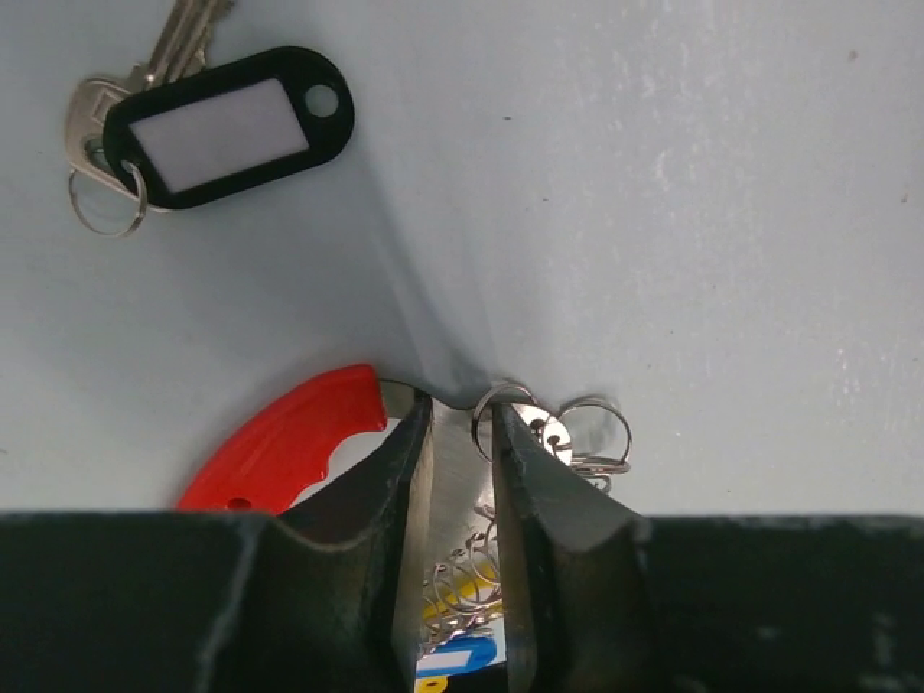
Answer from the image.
End to end, the black tag spans about 48 mm.
From the look of it, the key at pixel (178,57) is 102 mm from the camera.
